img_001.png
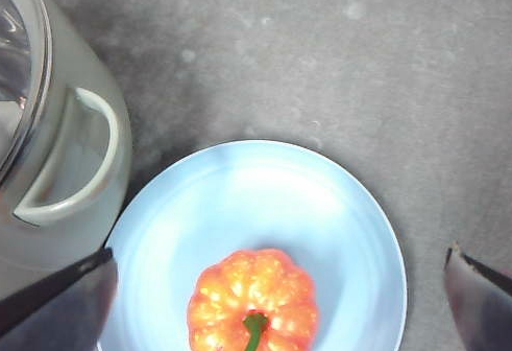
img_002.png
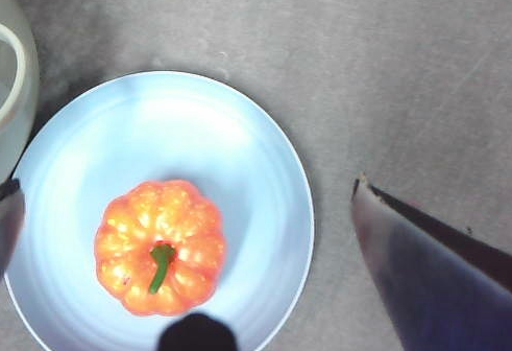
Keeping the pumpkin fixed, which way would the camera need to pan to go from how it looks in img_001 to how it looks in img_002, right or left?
right

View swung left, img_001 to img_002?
no

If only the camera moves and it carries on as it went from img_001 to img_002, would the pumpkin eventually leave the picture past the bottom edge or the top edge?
the top edge

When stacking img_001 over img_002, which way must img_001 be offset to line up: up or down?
up

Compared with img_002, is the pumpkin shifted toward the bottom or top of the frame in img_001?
bottom

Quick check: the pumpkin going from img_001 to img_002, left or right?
left

